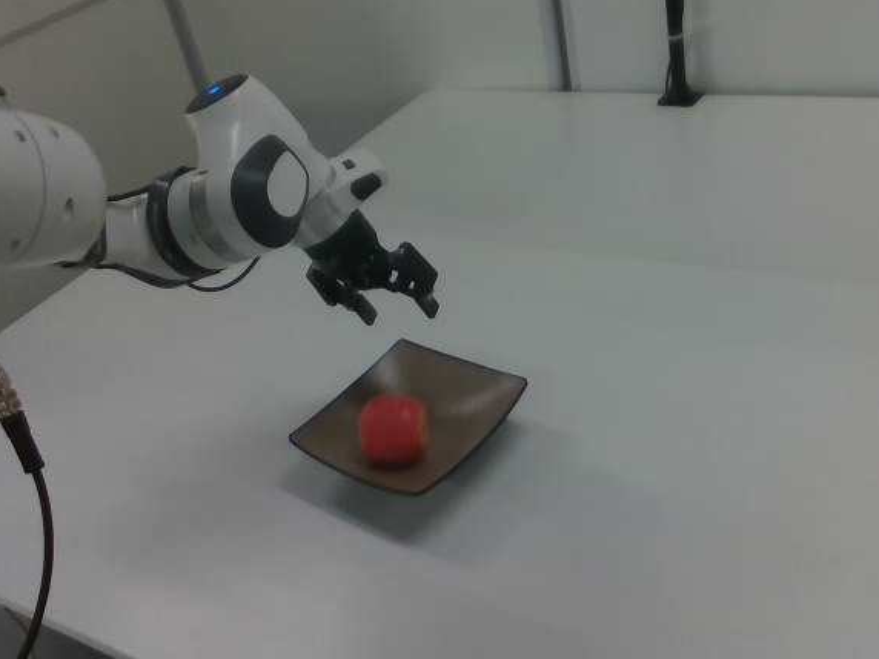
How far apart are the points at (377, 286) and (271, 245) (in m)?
0.213
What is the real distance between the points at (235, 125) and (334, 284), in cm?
29.2
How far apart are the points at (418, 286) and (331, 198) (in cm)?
14.5
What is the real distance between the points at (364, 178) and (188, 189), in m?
0.187
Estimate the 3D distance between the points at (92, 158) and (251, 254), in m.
0.217
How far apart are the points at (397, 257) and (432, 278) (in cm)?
5.4
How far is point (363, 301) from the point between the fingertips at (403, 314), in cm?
5.1
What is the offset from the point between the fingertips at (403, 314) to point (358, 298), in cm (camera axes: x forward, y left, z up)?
0.3, 5.3, 1.8
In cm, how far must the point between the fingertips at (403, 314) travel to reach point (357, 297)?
5.8
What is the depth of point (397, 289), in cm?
103.6
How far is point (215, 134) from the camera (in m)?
0.856
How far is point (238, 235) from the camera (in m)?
0.836
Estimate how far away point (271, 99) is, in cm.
90.1
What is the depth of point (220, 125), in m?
0.858
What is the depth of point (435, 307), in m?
1.065
